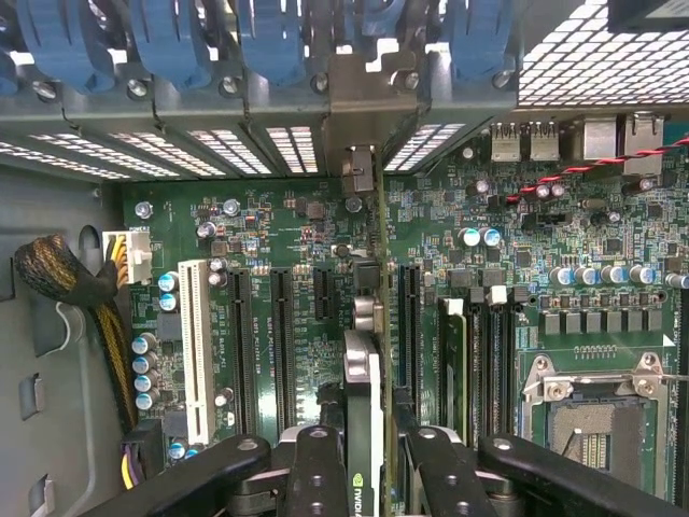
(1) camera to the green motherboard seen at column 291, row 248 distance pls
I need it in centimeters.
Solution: 20.5 cm
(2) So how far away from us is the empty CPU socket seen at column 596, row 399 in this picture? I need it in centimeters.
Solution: 21.2 cm
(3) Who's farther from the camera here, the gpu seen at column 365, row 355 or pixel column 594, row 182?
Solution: Pixel column 594, row 182
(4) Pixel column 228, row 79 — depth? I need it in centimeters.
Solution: 9.2 cm
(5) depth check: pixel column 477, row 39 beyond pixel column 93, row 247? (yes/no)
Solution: No
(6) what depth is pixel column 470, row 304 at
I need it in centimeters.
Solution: 19.2 cm
